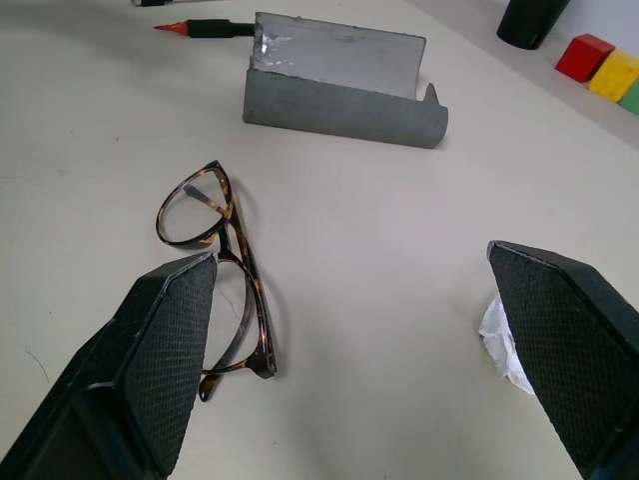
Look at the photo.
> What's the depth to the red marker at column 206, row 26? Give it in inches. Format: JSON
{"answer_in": 14.5}
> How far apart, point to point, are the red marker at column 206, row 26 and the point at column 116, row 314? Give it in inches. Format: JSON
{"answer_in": 14.8}
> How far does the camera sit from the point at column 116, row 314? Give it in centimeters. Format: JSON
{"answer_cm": 6.7}
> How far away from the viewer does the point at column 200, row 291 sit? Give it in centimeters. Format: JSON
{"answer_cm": 9.0}
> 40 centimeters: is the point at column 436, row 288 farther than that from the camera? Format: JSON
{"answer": false}
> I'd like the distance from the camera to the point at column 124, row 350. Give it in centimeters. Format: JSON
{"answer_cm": 6.0}
